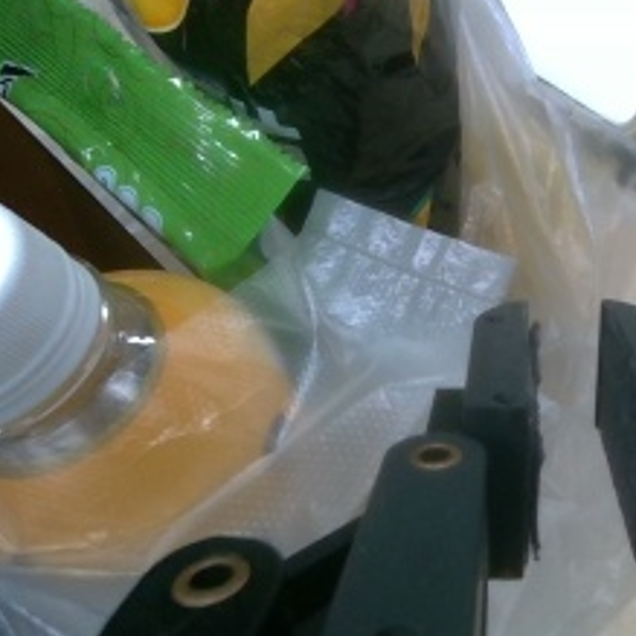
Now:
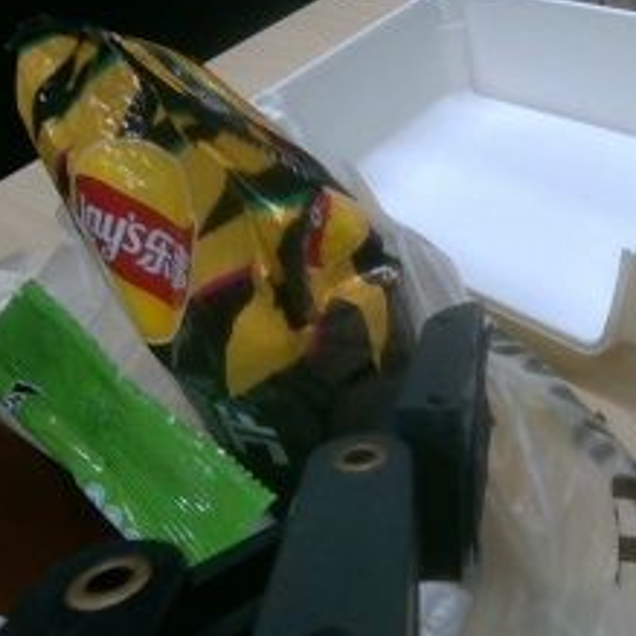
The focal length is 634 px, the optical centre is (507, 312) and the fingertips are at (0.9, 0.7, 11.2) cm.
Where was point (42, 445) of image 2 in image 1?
[40, 128]
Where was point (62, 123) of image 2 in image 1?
out of view
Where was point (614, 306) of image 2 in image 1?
out of view
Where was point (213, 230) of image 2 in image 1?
out of view
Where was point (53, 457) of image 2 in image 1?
[55, 139]
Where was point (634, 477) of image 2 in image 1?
out of view
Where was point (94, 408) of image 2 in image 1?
[98, 81]
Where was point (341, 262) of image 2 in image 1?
out of view
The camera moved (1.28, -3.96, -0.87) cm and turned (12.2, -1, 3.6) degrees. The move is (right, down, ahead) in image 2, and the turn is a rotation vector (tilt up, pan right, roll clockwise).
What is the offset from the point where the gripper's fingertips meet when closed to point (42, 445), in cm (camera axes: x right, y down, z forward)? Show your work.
Same point in image 1: (40, 128)
Lens distortion: small
Without the rotation = (40, 128) rotated by (-12.2, 1, -3.6) degrees = (66, 297)
Shift in y = 297 - 445 = -148 px
Pixels from centre = 297 - 312 = -15 px
Depth = (focal length · move down - pixels from centre · move ahead) / shift = (634 · (-3.96) - (-15) · (-0.87)) / (-148) = (-2510.64 - 13.05) / (-148) = -2523.69 / (-148) = 17.1 cm
Right of the camera = (x - centre x) · depth / focal length = (42 - 507) · 17.1 / 634 = -12.5 cm
Down from the camera = (y - centre y) · depth / focal length = (445 - 312) · 17.1 / 634 = 3.6 cm
Offset = (right, down, depth) - fingertips = (-12.5, 3.6, 17.1) - (0.9, 0.7, 11.2) = (-13.4, 2.9, 5.9) cm
Is that point where the fingertips would close? no
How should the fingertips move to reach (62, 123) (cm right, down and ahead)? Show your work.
Same point in image 1: out of view, so can't triangulate
Depth ≈ 17.6 cm
Right of the camera ≈ -12.5 cm
Down from the camera ≈ -5.3 cm
Offset = (right, down, depth) - fingertips = (-12.5, -5.3, 17.6) - (0.9, 0.7, 11.2) = (-13.4, -6.0, 6.4) cm
Is that point where the fingertips would close? no
